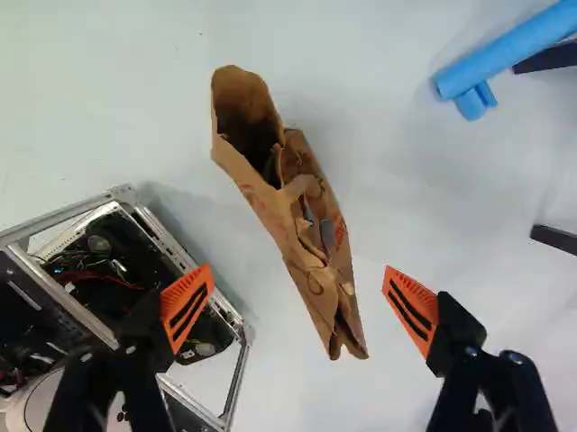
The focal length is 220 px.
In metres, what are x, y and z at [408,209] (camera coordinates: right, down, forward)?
(0.290, -0.040, 0.561)

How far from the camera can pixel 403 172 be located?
1.714ft

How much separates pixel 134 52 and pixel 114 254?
1.431ft

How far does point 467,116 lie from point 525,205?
309mm

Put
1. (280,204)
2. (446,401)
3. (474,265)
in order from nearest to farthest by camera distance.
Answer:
1. (446,401)
2. (280,204)
3. (474,265)

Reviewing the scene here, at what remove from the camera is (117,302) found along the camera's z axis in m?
0.49

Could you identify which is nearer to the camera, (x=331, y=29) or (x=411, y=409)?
(x=331, y=29)

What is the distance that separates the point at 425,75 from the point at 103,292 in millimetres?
856

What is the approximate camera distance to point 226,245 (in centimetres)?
62.6

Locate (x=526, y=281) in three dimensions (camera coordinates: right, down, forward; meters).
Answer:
(0.704, 0.175, 0.646)

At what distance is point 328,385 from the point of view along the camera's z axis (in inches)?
34.42

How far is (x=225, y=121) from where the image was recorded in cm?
23.3

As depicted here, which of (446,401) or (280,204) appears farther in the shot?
(280,204)

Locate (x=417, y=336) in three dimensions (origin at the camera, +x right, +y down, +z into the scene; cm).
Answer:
(7.3, 6.8, 13.0)

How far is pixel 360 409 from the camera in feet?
3.08

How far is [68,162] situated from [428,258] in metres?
1.00

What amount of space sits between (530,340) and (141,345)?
119.3 centimetres

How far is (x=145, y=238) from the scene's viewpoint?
1.703 feet

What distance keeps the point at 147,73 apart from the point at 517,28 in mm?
705

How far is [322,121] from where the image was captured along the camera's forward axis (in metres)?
0.48

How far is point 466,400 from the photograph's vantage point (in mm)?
83

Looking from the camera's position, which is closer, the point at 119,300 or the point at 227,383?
the point at 119,300

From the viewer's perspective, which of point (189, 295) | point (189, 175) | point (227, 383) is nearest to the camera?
point (189, 295)
